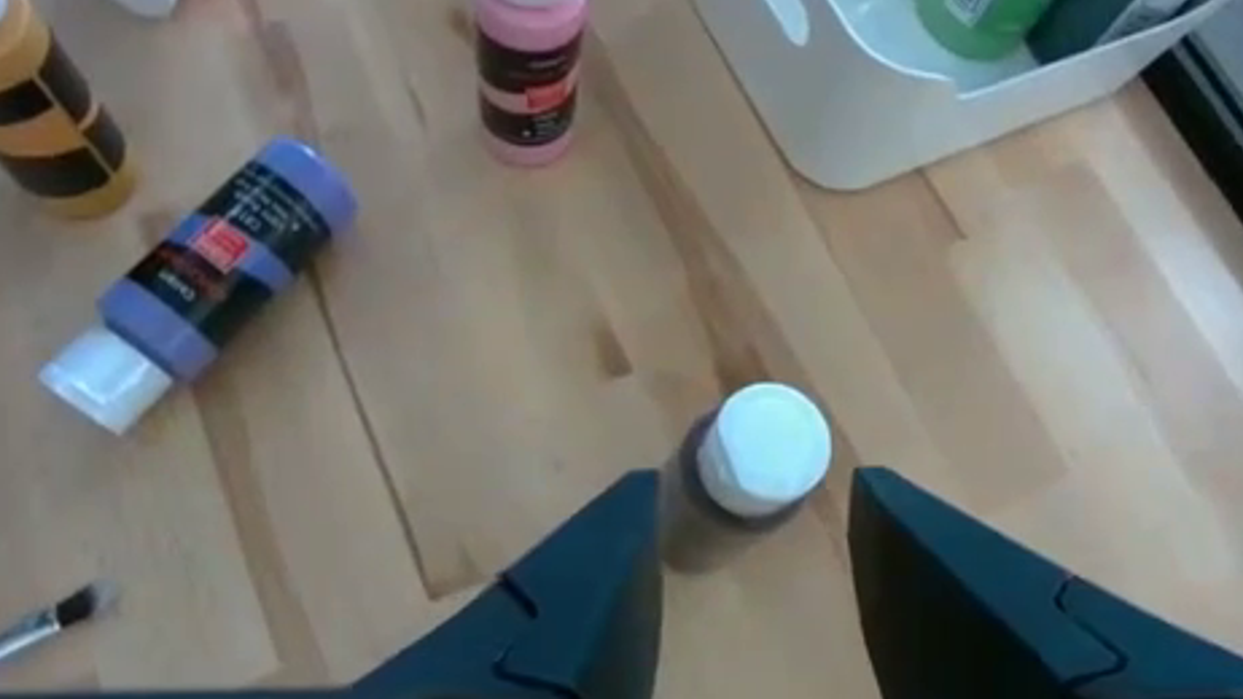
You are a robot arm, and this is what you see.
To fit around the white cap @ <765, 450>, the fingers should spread 26 millimeters.
